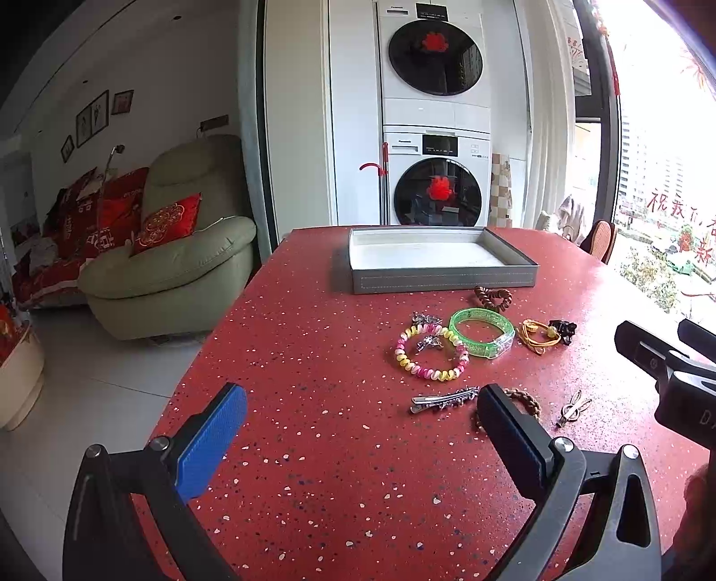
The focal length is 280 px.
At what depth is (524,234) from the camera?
0.63 m

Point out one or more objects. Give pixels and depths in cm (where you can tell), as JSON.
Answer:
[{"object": "pastel coil bracelet", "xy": [432, 353]}, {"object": "silver clip", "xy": [443, 399], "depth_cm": 20.6}]

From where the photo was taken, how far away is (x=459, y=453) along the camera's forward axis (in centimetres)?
17.0

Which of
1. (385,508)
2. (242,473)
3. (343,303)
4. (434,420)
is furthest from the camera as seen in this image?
(343,303)

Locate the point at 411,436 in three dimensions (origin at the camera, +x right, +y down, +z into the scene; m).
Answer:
(0.038, 0.098, 0.188)

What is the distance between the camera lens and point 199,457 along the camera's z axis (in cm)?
6.6

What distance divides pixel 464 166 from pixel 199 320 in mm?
1499

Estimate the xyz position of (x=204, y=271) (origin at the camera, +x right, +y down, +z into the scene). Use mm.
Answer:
(-594, -131, 922)

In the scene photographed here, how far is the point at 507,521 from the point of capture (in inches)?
4.58

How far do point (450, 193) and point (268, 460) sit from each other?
1.49 m

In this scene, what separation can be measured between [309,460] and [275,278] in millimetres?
330

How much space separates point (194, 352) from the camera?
3.598ft

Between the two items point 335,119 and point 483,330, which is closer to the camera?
point 483,330

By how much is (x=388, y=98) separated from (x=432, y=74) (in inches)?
11.06

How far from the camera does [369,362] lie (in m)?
0.26

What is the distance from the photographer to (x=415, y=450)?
177 mm

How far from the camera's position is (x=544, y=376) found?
223 millimetres

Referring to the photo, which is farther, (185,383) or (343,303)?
(343,303)
